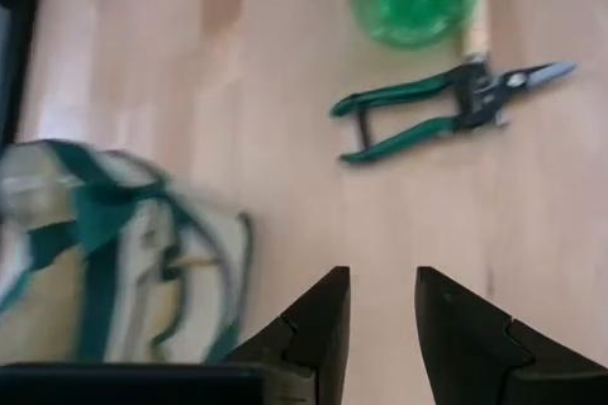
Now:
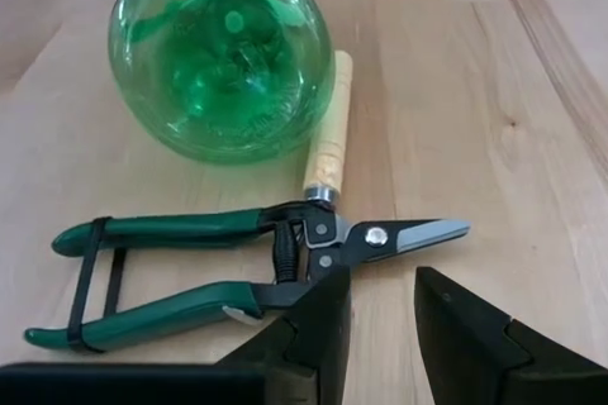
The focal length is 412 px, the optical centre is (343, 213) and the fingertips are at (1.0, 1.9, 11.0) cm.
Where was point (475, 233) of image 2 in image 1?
[581, 67]
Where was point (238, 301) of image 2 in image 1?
[441, 128]
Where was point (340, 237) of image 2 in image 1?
[494, 83]
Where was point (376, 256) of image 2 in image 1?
[517, 92]
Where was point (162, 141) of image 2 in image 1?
[374, 39]
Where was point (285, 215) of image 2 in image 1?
[457, 75]
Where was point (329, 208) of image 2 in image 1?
[484, 65]
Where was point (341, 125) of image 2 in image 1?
[484, 7]
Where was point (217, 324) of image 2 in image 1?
[432, 141]
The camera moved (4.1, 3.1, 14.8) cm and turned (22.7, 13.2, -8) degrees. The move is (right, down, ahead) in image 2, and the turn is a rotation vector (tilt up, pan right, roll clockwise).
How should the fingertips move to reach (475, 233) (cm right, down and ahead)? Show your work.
Same point in image 1: (581, 67)
Lens distortion: small, but there's too little parallax to triangulate reliably
Depth by eye ≈ 17.6 cm
Right of the camera = (x − centre x) × depth / focal length = (475 − 343) × 17.6 / 412 = 5.6 cm
Down from the camera = (y − centre y) × depth / focal length = (233 − 213) × 17.6 / 412 = 0.9 cm
Offset = (right, down, depth) − fingertips = (5.6, 0.9, 17.6) − (1.0, 1.9, 11.0) = (4.6, -1.0, 6.6) cm
Between the fingers? no
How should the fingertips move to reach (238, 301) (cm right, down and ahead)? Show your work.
Same point in image 1: (441, 128)
Lens distortion: small
Corrected for the turn = (441, 128) rotated by (-22.7, -13.2, 8) degrees = (343, 301)
Shift in x = 343 − 238 = 105 px
Pixels from centre = 343 − 343 = 0 px
Depth = (focal length × move right − pixels from centre × move ahead) / shift = (412 × 4.1 − 0 × 14.8) / 105 = (1689.2 − 0) / 105 = 1689.2 / 105 = 16.1 cm
Right of the camera = (x − centre x) × depth / focal length = (238 − 343) × 16.1 / 412 = -4.1 cm
Down from the camera = (y − centre y) × depth / focal length = (301 − 213) × 16.1 / 412 = 3.4 cm
Offset = (right, down, depth) − fingertips = (-4.1, 3.4, 16.1) − (1.0, 1.9, 11.0) = (-5.1, 1.5, 5.1) cm
Between the fingers? no
